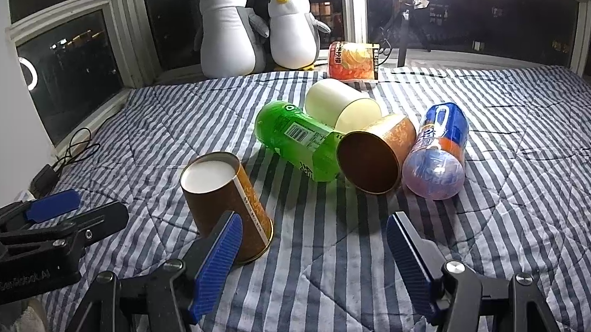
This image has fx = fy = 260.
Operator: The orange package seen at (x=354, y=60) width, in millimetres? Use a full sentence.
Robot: Width-wise, the orange package seen at (x=354, y=60) comes in at 97 millimetres.
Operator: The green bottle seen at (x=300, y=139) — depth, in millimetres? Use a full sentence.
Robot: Seen from the camera, the green bottle seen at (x=300, y=139) lies at a depth of 275 millimetres.
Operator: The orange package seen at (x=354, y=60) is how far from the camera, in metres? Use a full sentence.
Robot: The depth of the orange package seen at (x=354, y=60) is 0.462 metres.
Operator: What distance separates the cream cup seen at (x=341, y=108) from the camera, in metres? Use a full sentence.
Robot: The estimated depth of the cream cup seen at (x=341, y=108) from the camera is 0.300 metres.
